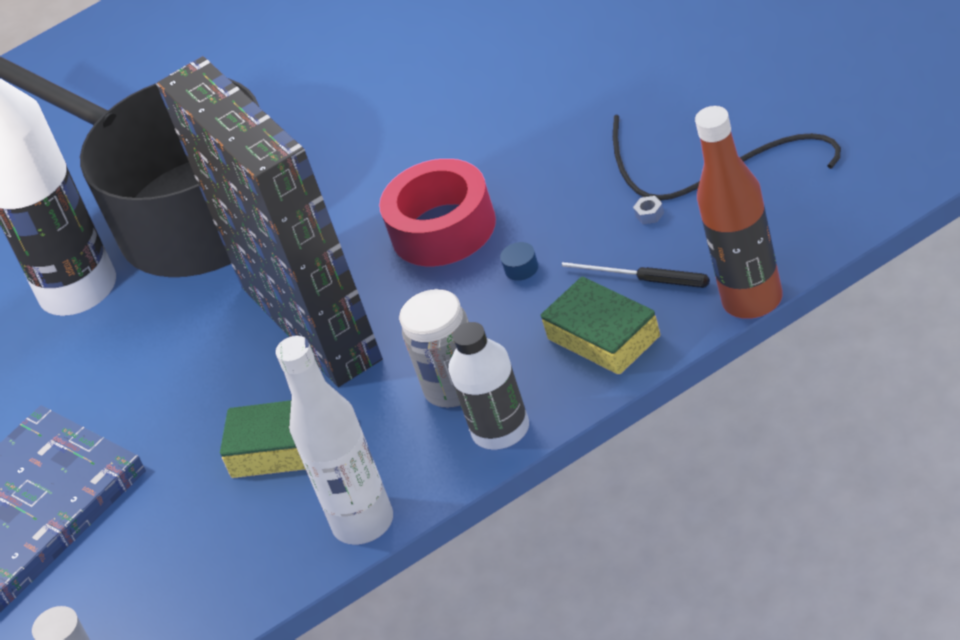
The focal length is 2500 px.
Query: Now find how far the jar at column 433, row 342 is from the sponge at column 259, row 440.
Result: roughly 20 cm
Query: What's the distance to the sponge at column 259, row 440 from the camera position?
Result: roughly 239 cm
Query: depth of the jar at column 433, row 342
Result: roughly 235 cm
